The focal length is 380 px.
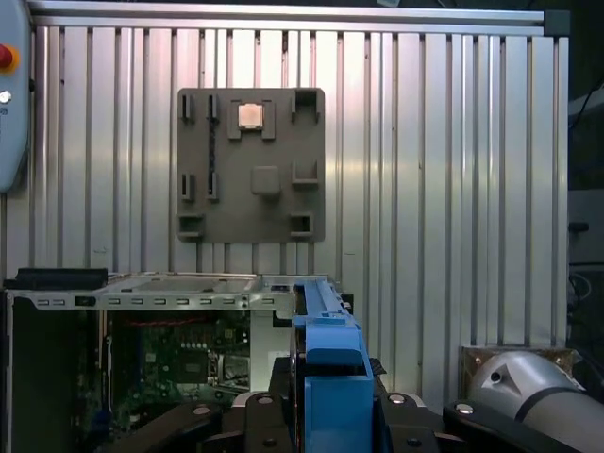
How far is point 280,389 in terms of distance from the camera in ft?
0.421

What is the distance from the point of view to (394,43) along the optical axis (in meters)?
0.547

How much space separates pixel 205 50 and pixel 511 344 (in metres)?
0.620

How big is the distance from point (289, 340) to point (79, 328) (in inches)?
12.72

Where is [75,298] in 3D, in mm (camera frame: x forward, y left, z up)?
(359, 217, -65)

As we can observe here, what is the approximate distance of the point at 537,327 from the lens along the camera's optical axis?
0.546 meters

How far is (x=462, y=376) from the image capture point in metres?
0.540

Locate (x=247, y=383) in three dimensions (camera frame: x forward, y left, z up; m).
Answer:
(0.513, 0.072, -0.209)

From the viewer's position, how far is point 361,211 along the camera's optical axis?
1.772ft

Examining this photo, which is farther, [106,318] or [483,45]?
[483,45]

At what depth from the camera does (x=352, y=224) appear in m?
0.540

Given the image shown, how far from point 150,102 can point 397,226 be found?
0.399 meters

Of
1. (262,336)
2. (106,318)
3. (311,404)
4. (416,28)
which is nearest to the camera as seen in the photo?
(311,404)

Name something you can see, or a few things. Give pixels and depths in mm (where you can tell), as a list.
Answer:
- open computer case (133,284)
- disk (338,411): 116 mm

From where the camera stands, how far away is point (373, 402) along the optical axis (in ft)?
0.385

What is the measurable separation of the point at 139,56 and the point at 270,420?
575mm

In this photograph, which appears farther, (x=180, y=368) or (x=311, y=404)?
(x=180, y=368)

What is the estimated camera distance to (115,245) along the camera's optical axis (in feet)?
1.749
